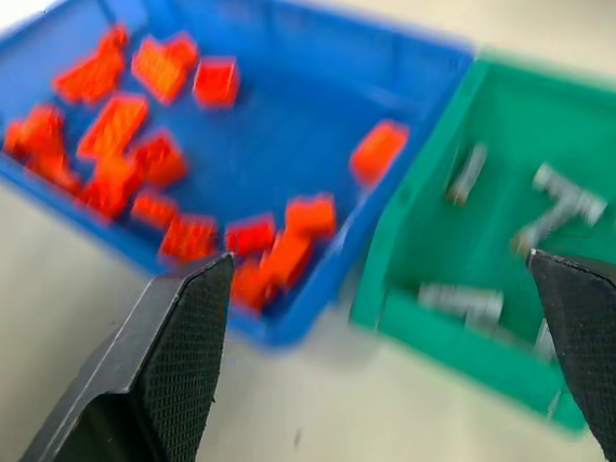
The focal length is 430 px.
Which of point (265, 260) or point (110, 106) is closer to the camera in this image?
point (265, 260)

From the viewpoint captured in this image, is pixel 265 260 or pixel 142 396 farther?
pixel 265 260

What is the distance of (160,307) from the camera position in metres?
0.07

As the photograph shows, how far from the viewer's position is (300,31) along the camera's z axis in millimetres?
332

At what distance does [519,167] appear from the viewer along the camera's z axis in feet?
0.91

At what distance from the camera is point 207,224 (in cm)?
27.4

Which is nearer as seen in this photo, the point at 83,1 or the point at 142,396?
the point at 142,396

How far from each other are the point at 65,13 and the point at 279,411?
14.38 inches

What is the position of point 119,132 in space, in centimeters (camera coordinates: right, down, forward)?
(-14.4, -7.5, 33.0)

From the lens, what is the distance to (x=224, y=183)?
0.30 meters

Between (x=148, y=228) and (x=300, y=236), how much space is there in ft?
0.34

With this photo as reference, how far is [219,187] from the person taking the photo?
299 mm

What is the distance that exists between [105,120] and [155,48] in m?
0.09

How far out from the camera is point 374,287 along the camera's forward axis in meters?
0.20

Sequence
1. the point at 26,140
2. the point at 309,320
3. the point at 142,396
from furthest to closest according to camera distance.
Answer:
1. the point at 26,140
2. the point at 309,320
3. the point at 142,396

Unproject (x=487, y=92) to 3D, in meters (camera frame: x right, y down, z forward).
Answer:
(0.111, -0.085, 0.261)

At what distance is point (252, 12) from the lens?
13.58 inches

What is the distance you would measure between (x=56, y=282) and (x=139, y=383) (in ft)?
0.85

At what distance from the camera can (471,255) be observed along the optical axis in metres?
0.25

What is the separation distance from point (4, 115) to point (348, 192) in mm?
286

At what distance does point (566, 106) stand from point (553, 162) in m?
0.04

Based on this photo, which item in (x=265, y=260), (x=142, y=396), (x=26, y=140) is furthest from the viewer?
(x=26, y=140)

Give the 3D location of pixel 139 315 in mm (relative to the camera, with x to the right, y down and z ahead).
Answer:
(-27, 13, 68)
